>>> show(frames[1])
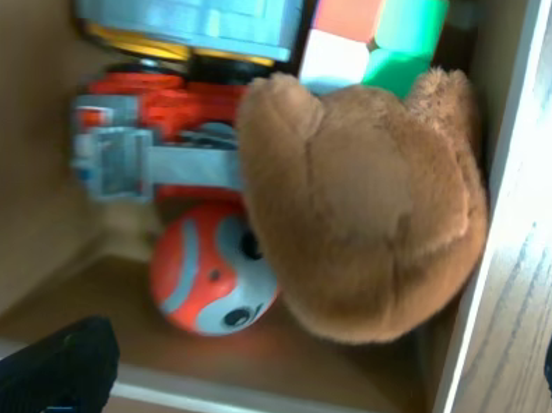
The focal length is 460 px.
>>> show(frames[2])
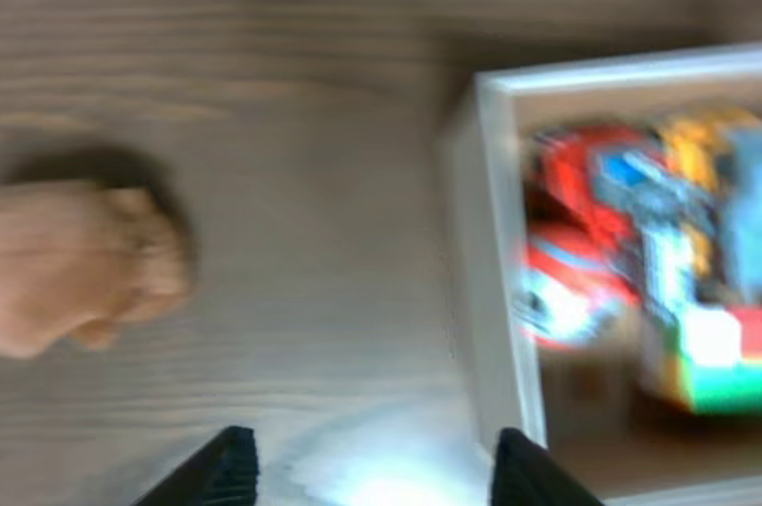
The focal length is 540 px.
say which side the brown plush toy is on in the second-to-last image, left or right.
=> right
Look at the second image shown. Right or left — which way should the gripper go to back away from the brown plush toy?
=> right
